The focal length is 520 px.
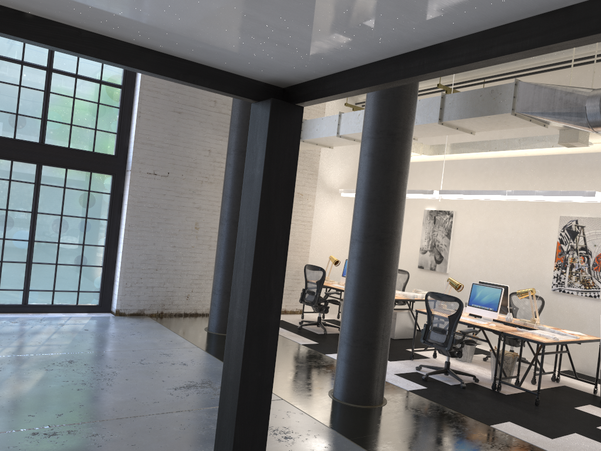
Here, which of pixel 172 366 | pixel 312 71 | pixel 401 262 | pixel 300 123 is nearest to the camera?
pixel 312 71

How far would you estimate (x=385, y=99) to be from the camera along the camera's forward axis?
5168 millimetres

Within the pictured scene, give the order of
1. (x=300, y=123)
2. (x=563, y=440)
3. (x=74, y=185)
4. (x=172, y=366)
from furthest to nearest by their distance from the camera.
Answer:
(x=74, y=185), (x=172, y=366), (x=563, y=440), (x=300, y=123)

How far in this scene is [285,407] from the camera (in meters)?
4.90

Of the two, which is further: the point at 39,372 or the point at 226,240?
the point at 226,240

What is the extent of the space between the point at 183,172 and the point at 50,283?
2.68 metres

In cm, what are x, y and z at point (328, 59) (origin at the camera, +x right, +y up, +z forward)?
(10, 60, 178)

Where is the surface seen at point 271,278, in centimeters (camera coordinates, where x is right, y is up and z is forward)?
(-12, -18, 210)

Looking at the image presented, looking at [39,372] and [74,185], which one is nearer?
[39,372]

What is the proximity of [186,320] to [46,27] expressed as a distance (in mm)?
7093

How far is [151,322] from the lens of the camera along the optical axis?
801 cm

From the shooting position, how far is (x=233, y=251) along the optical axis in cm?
770

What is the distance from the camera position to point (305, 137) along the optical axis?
25.4ft

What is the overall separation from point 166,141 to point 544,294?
656 centimetres

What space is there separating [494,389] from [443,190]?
310cm

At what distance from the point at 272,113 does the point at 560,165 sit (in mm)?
7555

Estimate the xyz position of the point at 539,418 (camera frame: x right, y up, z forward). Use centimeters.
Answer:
(248, -192, 539)

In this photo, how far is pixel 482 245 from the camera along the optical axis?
933 centimetres

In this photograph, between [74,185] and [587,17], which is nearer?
[587,17]

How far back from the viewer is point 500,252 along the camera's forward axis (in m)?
9.02

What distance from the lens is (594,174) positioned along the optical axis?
25.7 feet

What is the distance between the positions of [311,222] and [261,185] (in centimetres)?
816

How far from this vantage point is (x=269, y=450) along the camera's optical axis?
12.9ft
